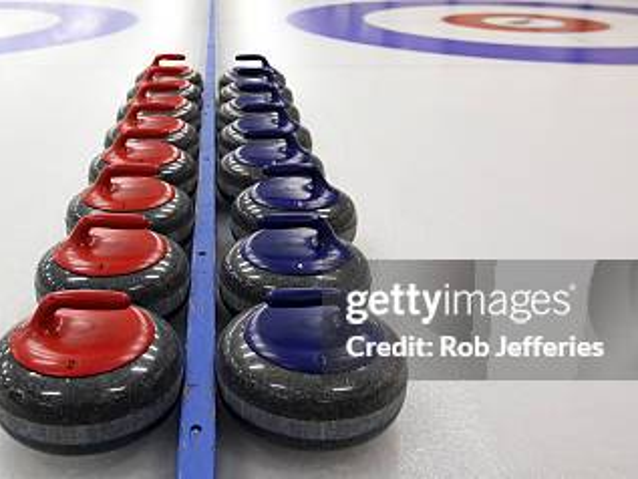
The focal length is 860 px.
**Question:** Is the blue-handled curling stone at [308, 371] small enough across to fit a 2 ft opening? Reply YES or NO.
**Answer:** YES

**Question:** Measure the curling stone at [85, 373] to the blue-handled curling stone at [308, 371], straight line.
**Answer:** Straight line: 1.1 ft.

